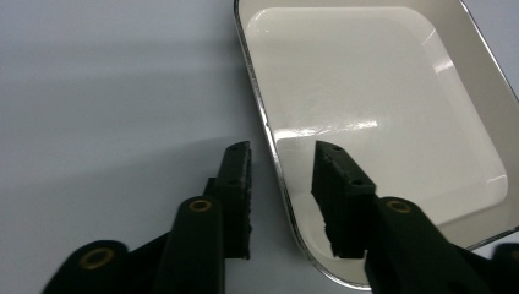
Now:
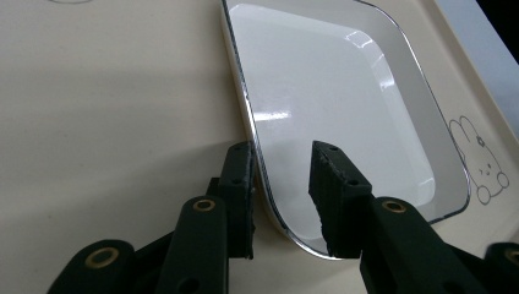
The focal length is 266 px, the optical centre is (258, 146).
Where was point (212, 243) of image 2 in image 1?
on the gripper
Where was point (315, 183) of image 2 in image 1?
on the gripper
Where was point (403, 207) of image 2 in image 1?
on the gripper
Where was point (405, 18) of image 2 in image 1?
out of view
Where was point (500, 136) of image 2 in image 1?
out of view
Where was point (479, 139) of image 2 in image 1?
out of view
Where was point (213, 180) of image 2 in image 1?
on the gripper
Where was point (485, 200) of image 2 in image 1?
out of view
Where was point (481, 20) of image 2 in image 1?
out of view
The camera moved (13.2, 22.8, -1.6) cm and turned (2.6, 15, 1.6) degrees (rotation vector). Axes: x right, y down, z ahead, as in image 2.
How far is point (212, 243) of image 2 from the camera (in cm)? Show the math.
In image 1: it moves with the camera, so can't triangulate
Depth ~ 5.5 cm
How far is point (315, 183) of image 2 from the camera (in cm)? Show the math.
In image 1: it moves with the camera, so can't triangulate
Depth ~ 9.6 cm
